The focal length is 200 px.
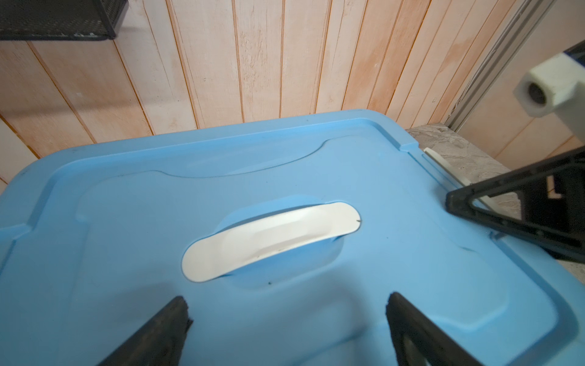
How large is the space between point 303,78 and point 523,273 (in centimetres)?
34.5

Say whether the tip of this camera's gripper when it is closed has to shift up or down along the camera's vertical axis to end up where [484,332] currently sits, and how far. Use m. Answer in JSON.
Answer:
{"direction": "down", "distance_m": 0.020}

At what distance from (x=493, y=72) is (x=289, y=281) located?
0.72 meters

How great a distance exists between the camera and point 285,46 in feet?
1.03

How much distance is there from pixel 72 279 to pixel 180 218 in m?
0.06

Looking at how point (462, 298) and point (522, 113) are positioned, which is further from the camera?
point (522, 113)

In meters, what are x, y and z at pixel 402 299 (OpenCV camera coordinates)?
(0.049, 0.044, 0.086)

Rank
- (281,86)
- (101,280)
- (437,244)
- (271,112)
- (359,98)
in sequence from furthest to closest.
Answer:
(359,98) → (271,112) → (281,86) → (437,244) → (101,280)

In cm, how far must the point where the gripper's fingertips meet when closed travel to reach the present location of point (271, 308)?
1.4

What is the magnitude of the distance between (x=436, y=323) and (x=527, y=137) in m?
0.67

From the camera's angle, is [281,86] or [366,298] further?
[281,86]

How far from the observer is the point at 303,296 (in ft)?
0.36

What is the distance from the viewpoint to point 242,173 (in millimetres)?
163

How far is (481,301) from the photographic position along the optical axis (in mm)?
117

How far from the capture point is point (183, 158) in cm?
17.0

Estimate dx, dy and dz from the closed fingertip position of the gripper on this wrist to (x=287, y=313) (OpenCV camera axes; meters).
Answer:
(0.001, 0.008, 0.009)

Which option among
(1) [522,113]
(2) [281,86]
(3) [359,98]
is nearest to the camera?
(2) [281,86]

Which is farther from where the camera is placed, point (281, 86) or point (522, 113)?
point (522, 113)

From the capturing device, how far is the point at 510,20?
460mm

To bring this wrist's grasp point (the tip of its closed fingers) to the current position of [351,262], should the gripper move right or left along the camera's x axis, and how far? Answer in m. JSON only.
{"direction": "right", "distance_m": 0.040}

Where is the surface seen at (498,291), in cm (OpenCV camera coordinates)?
(12.7, 5.7, 12.2)

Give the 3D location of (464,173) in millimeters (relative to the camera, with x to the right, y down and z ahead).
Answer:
(409, -34, 469)

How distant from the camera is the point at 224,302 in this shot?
0.342 feet

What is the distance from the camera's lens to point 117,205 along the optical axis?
0.449 feet

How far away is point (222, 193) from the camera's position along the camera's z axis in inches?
5.85

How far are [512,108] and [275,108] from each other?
0.60 meters

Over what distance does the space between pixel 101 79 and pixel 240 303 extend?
1.013 ft
